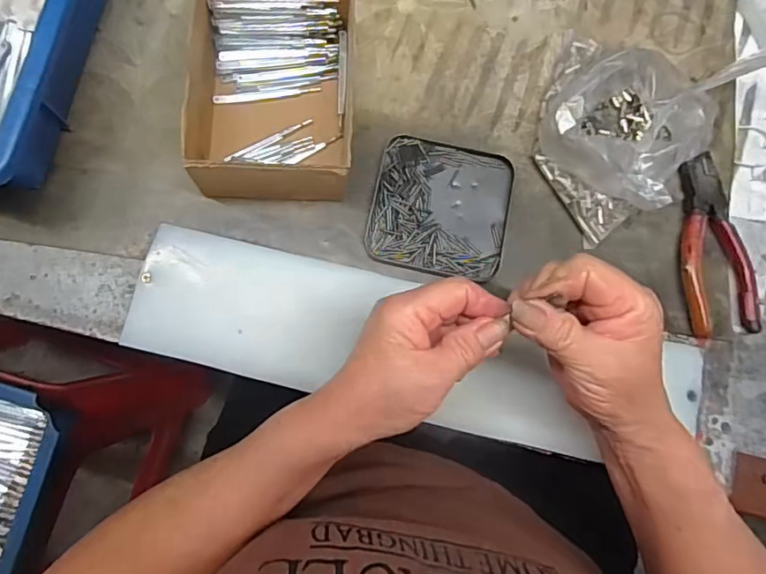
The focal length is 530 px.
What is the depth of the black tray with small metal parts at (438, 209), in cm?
40.6
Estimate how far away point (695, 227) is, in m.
0.387
